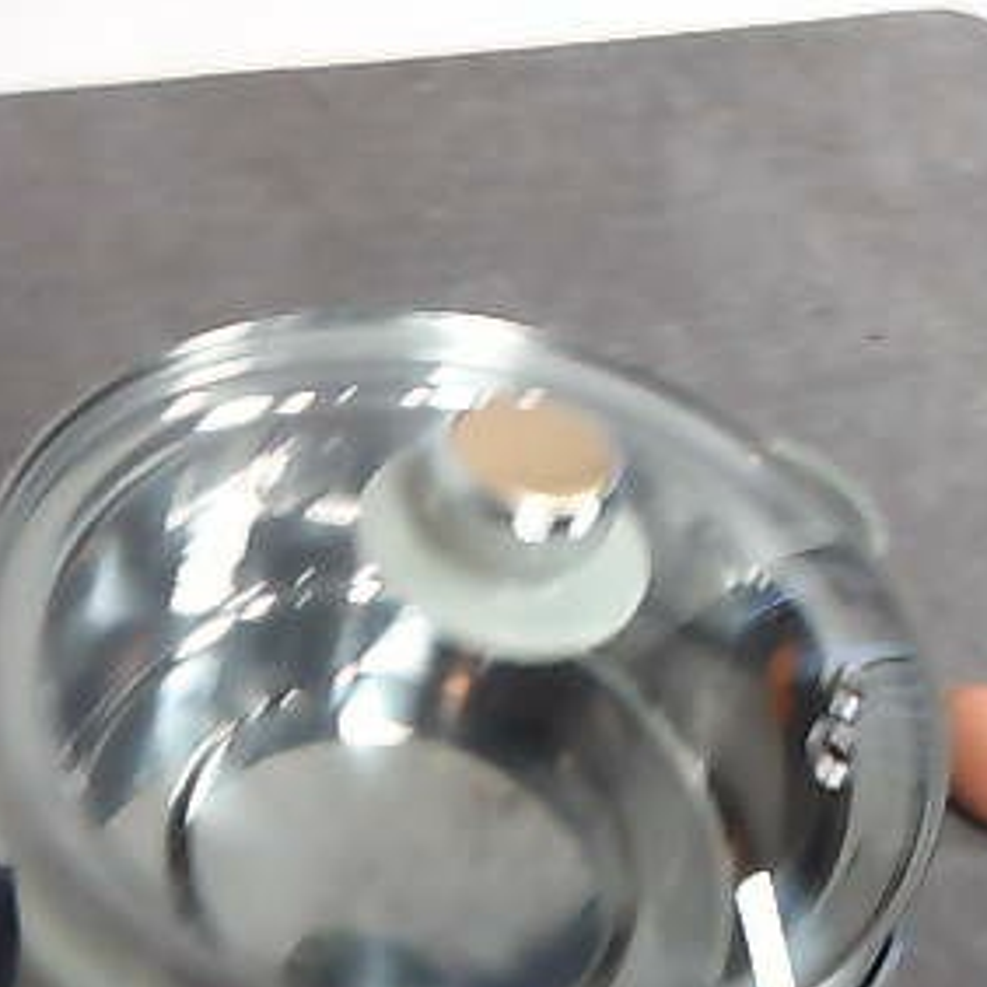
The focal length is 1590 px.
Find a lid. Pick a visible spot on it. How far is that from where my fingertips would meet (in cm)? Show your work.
Where the fingertips would meet: at (550, 900), depth ≈ 13.3 cm
Lid: at (428, 684), depth ≈ 50.3 cm
Ahead = object depth − fingertip depth = 50.3 − 13.3 = 37.0 cm
Right of the fingertips ≈ -3.9 cm
Down from the fingertips ≈ 0.6 cm
Distance = √(ahead² + right² + down²) = √(37.0² + (-3.9)² + 0.6²) = 37.2 cm
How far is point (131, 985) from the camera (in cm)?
31.6
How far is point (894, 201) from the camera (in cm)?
89.3
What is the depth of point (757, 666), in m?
0.448
